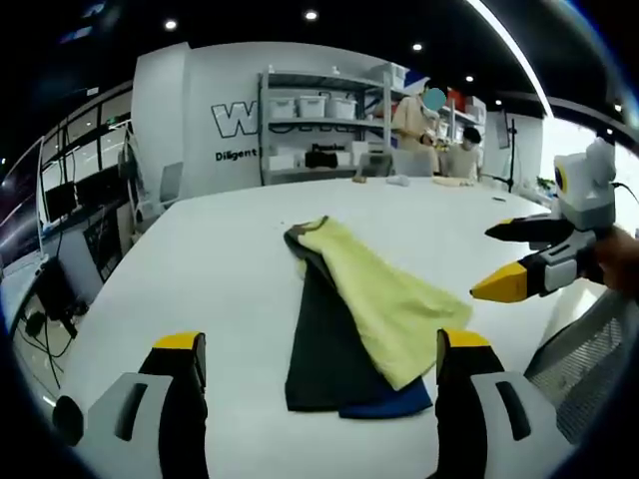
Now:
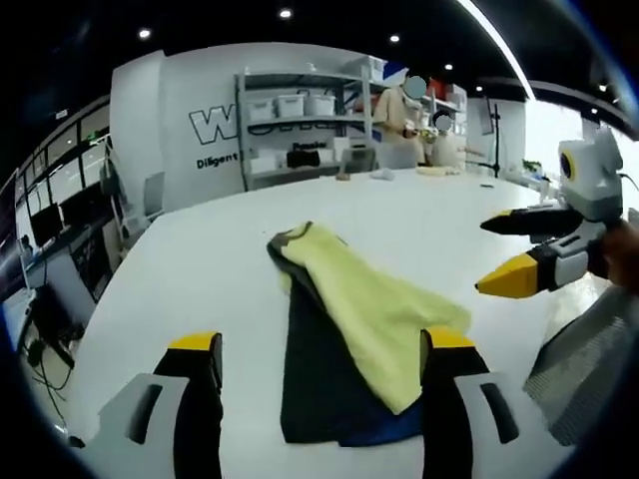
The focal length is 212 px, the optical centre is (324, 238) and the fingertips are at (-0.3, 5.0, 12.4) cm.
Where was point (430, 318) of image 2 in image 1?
[435, 310]
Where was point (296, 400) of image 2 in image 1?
[301, 371]
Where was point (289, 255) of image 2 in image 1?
[305, 244]
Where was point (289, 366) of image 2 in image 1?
[298, 340]
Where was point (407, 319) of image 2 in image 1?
[414, 309]
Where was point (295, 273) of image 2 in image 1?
[311, 259]
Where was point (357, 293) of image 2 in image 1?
[369, 283]
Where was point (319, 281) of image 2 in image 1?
[334, 268]
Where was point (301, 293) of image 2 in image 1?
[314, 277]
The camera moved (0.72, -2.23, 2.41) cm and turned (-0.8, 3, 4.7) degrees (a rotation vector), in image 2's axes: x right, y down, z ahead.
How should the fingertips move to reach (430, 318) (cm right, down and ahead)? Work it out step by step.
Same point in image 1: (435, 310)
Lens distortion: too large to triangulate
Depth ≈ 23.5 cm
Right of the camera ≈ 13.8 cm
Down from the camera ≈ 10.3 cm
From the fingertips = (right, down, depth) − fingertips = (13.8, 10.3, 23.5) − (-0.3, 5.0, 12.4) = (14.1, 5.3, 11.1) cm
Between the fingers? no
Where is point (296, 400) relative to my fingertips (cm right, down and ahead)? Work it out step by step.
Same point in image 1: (301, 371)
Lens distortion: too large to triangulate
Depth ≈ 15.9 cm
Right of the camera ≈ -2.7 cm
Down from the camera ≈ 15.6 cm
From the fingertips = (right, down, depth) − fingertips = (-2.7, 15.6, 15.9) − (-0.3, 5.0, 12.4) = (-2.4, 10.6, 3.5) cm
Between the fingers? no
